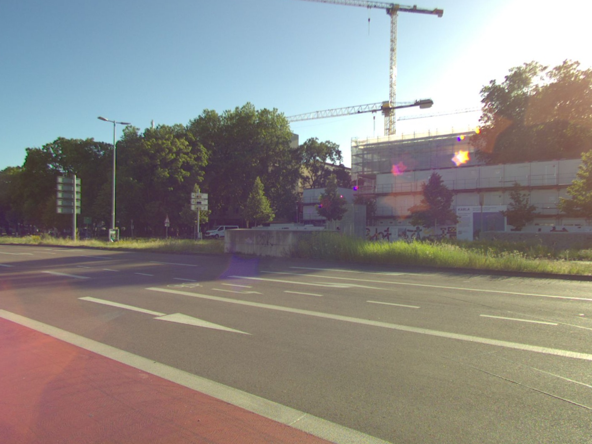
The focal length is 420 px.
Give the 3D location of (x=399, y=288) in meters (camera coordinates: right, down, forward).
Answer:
(2.27, 1.43, 9.33)

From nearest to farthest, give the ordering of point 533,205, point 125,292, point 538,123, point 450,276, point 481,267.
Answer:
point 125,292, point 450,276, point 481,267, point 533,205, point 538,123

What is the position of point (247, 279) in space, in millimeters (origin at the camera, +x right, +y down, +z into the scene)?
(-1316, 1506, 11258)

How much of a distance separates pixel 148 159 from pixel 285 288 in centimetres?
6076

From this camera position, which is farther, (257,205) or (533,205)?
(533,205)

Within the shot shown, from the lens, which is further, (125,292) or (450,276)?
(450,276)

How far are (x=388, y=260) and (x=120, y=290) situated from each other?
833cm

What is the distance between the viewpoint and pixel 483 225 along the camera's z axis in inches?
1796

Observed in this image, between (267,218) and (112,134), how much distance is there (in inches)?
661

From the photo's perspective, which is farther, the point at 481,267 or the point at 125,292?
the point at 481,267

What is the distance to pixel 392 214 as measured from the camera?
5332 cm

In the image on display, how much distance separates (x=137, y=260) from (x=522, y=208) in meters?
37.6

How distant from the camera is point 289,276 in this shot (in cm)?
1180

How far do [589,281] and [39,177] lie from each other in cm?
8721

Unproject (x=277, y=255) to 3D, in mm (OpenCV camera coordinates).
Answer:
(-743, 1297, 16825)

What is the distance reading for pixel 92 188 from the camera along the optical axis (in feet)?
239

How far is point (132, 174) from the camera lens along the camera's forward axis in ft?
205

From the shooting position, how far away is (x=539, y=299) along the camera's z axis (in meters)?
8.11

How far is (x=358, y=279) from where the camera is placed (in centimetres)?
1103

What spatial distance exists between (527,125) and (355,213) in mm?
25936

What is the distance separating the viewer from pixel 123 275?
12652mm

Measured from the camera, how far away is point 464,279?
10.7 metres

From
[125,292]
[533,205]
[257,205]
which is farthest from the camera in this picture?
[533,205]
